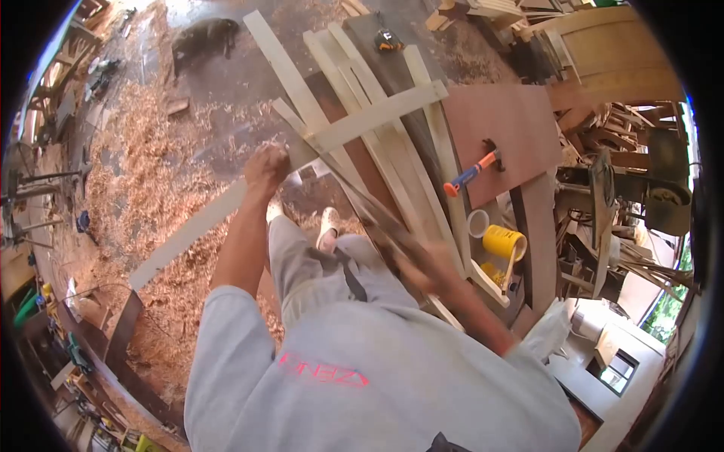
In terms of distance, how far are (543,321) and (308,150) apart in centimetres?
140.0

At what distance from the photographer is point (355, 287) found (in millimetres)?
484

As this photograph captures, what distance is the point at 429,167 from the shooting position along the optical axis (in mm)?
619

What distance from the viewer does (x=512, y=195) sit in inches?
31.17

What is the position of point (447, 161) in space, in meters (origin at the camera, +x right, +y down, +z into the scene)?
(0.253, -0.185, 0.570)

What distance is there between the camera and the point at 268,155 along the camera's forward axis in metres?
0.44

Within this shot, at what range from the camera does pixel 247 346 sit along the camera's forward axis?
0.22 m

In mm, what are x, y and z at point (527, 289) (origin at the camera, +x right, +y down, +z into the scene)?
(861, 294, 888)

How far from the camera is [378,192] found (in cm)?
63.3

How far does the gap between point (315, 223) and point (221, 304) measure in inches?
46.63

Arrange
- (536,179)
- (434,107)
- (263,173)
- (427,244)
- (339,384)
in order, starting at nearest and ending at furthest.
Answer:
(339,384) < (263,173) < (434,107) < (427,244) < (536,179)

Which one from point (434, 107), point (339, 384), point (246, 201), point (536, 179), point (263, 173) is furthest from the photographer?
point (536, 179)

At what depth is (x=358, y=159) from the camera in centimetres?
61.2

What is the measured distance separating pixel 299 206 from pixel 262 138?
48.7cm

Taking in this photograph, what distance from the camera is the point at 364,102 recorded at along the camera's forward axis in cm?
50.8

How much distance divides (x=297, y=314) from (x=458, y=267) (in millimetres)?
478

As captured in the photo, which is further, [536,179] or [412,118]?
[536,179]

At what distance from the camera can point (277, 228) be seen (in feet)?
2.42

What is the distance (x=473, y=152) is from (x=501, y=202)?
564 mm

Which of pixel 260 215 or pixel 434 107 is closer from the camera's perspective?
pixel 260 215

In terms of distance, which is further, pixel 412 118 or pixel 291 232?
pixel 291 232

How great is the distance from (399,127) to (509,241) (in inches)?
18.34

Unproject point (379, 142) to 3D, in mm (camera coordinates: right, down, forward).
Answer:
(65, -217, 545)
